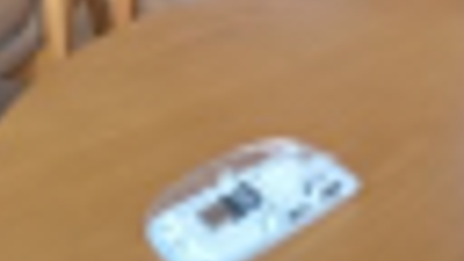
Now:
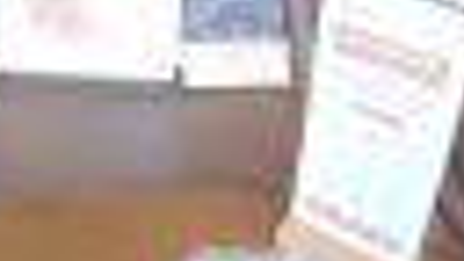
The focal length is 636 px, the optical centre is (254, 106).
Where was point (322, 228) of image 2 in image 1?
out of view
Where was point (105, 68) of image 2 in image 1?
out of view
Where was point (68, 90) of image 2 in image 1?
out of view
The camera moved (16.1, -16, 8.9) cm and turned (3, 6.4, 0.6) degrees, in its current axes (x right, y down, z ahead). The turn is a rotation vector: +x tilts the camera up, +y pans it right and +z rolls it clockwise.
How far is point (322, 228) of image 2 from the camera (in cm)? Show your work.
Same point in image 1: out of view, so can't triangulate
Depth ≈ 47.6 cm
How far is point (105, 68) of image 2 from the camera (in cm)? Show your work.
Same point in image 1: out of view, so can't triangulate
Depth ≈ 90.1 cm
